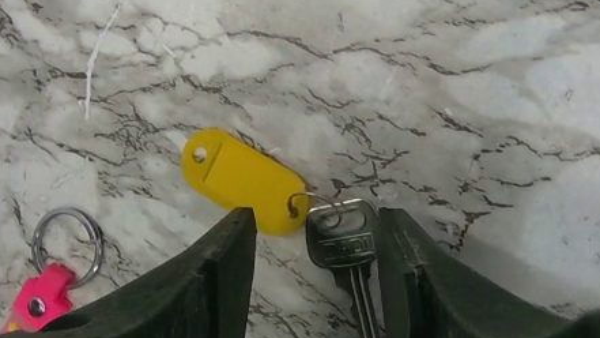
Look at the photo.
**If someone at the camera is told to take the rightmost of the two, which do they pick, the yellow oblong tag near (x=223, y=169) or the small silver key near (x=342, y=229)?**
the small silver key

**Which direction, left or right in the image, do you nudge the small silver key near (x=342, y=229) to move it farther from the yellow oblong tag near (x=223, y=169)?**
right

